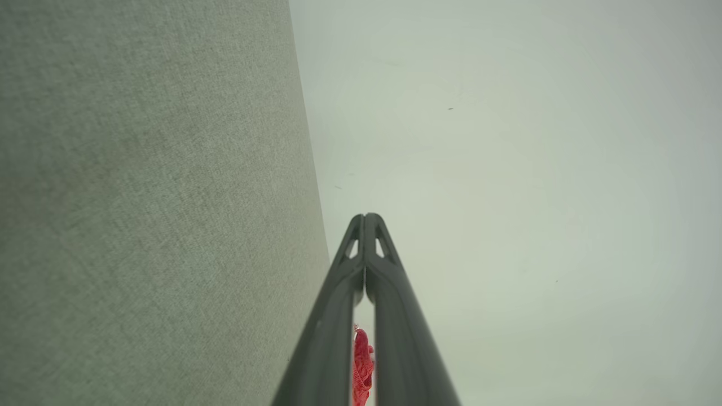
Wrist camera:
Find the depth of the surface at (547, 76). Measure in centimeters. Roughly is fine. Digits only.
42
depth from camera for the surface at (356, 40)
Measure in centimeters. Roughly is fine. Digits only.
44
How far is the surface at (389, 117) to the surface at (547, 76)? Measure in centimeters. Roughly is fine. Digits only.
26
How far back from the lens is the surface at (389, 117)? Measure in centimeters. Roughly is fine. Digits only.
49
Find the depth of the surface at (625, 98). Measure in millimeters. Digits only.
437
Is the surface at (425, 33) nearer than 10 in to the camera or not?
No
